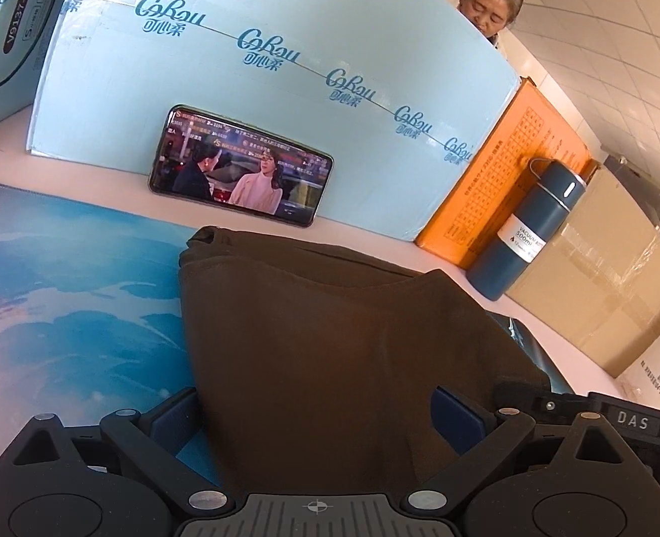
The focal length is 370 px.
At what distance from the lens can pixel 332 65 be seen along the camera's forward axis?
0.29 metres

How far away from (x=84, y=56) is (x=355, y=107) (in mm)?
241

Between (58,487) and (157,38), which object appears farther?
(157,38)

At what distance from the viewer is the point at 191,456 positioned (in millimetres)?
123

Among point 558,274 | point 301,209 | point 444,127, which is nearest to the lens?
point 301,209

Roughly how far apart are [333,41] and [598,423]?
0.32 m

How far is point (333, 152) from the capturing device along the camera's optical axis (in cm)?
35.4

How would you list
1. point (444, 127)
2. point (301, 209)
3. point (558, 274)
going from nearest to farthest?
point (301, 209), point (444, 127), point (558, 274)

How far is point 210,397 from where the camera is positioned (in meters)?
0.14

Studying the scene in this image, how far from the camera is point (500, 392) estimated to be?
19.8 centimetres

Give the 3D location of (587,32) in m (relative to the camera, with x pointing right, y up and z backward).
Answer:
(2.310, 2.190, -2.265)

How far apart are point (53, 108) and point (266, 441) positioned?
0.930 ft

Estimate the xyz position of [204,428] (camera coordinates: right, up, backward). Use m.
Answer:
(-0.049, -0.062, -0.131)

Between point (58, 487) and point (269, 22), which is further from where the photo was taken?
point (269, 22)

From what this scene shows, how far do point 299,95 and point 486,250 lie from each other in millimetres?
339

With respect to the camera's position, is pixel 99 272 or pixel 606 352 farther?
pixel 606 352

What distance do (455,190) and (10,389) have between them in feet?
1.60

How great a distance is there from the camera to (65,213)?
0.651 feet

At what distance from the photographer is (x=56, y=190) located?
0.692 ft

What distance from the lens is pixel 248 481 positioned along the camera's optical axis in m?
0.12

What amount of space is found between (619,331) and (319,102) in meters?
0.69

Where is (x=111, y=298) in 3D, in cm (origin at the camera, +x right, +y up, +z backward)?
(-11.2, -1.3, -16.9)

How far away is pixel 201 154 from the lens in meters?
0.28
